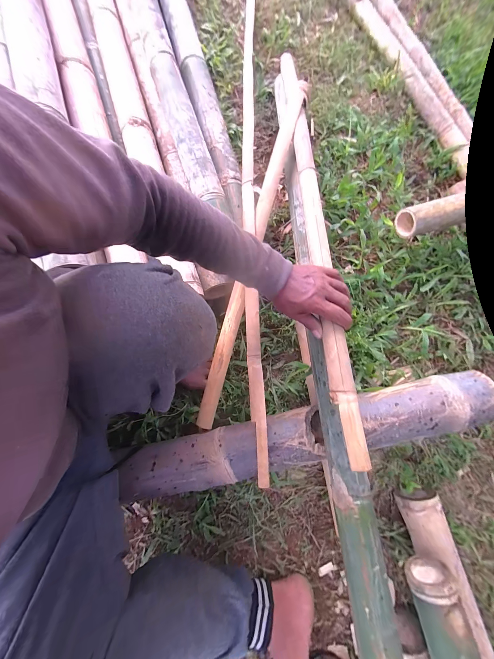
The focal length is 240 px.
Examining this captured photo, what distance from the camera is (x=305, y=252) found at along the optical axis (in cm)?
49.6

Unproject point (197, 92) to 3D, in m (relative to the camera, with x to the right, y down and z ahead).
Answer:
(-0.139, -0.653, 0.639)

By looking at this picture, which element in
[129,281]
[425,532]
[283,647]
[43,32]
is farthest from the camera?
[43,32]

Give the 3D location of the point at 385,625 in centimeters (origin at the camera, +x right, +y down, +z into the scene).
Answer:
(18.1, 38.7, 31.5)

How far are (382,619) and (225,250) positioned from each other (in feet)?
1.748

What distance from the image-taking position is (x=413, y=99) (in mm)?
698

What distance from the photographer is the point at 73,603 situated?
33.0cm

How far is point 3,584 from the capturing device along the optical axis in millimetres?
305

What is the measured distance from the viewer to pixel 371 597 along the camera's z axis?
12.74 inches

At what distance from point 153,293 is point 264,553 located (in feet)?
2.022

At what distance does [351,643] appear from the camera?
0.487 m

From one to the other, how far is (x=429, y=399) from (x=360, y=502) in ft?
0.697

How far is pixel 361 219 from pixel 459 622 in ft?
2.605

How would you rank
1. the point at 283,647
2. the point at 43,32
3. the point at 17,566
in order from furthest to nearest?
1. the point at 43,32
2. the point at 283,647
3. the point at 17,566

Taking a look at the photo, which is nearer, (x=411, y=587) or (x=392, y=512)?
(x=411, y=587)

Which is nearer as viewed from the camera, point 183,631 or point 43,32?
point 183,631

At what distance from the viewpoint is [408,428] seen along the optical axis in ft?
1.351

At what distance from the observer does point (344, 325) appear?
372 millimetres

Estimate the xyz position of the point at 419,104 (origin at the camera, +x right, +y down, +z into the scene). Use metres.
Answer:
(0.512, -0.673, 0.696)

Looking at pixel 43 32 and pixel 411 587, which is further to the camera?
pixel 43 32

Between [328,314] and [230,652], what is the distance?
582 millimetres

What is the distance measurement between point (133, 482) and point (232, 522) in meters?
0.241

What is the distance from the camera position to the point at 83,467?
1.189 ft
